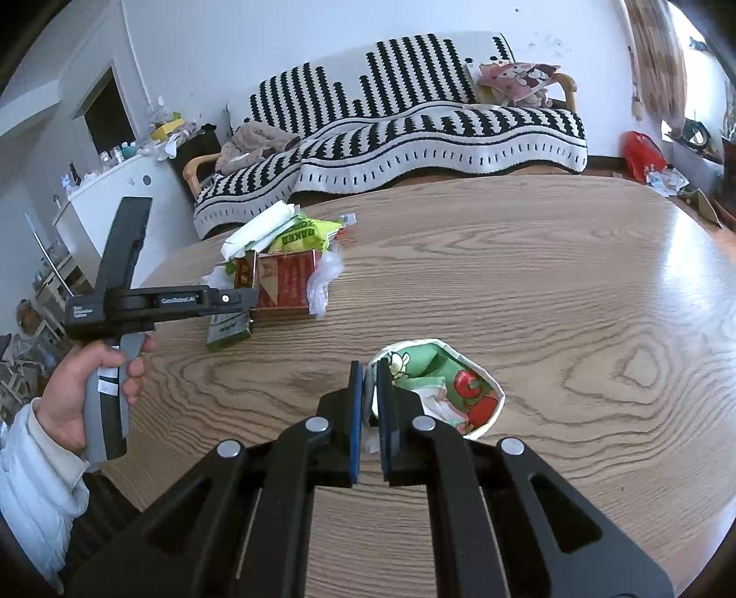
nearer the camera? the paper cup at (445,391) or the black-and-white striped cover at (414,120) paper cup
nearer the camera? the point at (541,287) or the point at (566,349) point at (566,349)
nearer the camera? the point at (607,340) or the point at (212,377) point at (607,340)
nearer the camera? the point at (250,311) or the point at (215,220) point at (250,311)
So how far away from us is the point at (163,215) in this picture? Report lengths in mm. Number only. 1300
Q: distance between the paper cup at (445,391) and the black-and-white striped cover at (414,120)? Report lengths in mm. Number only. 1009
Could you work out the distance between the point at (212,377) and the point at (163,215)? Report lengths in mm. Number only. 1611
